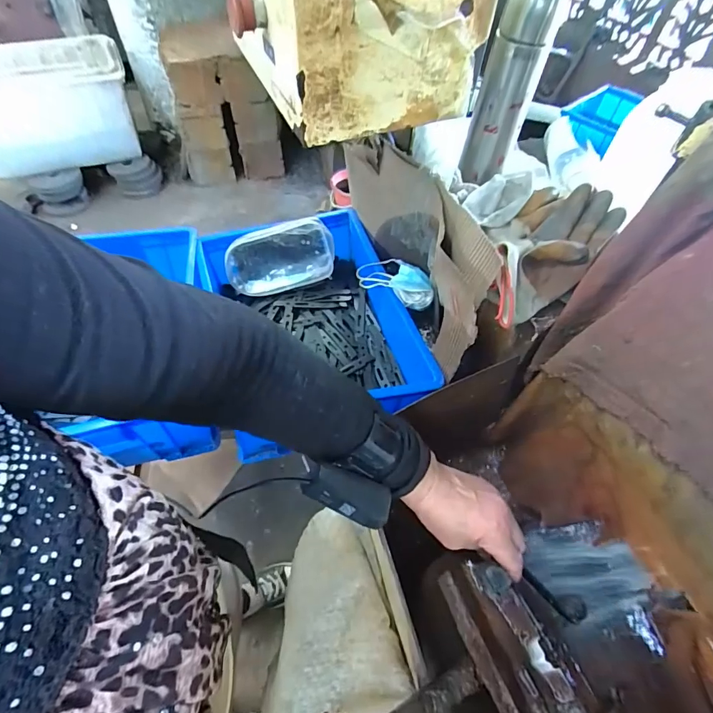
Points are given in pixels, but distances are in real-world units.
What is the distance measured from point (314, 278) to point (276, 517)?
2.473 ft

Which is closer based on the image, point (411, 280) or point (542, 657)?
point (542, 657)

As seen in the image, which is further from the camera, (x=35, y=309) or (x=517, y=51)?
(x=517, y=51)

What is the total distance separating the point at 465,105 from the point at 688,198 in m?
0.242

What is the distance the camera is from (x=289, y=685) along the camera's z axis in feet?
1.462

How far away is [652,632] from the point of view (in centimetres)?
51.5

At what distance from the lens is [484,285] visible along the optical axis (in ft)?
1.539

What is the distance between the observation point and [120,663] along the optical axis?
5.99 inches

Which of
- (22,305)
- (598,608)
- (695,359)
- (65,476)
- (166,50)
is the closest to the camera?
(22,305)

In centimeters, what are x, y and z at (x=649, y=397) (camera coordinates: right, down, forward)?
(24.8, 3.5, 35.0)

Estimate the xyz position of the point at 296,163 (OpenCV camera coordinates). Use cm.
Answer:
(-29.1, -94.2, 202.0)

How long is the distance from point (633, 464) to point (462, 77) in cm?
41.8

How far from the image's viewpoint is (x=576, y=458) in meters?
0.458

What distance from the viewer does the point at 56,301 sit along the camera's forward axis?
0.172m

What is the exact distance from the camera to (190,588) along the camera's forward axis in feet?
0.609

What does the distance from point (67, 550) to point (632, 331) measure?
1.382 ft

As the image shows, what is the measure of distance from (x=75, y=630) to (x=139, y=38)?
2521mm

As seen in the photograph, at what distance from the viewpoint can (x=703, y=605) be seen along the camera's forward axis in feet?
1.121

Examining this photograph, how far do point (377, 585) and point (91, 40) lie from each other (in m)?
2.438

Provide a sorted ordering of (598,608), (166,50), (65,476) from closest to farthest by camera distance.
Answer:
(65,476) → (598,608) → (166,50)

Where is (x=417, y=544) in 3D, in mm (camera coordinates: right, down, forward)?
(81, 250, 552)

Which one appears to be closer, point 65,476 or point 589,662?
point 65,476

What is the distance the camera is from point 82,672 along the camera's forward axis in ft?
0.474
